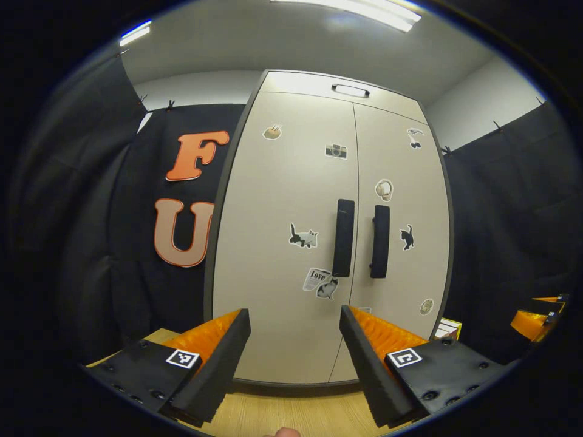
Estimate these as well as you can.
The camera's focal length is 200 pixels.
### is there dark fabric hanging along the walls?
yes, dark fabric is hanging on both sides.

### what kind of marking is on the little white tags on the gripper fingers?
black and white square codes

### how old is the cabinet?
i can't tell how old the cabinet is from a photo.

### Does the point at (190, 321) or the point at (232, 232) sit farther from the camera?
point at (190, 321)

### Using depth, how far is the point at (232, 349) from the beige shoe cabinet @ (326, 243) in mm? Number only.
256

### Depth to the beige shoe cabinet @ (326, 243), please. I need it in mm. Number only.
324

### Which is further off, the point at (175, 116) or the point at (232, 349)?
point at (175, 116)

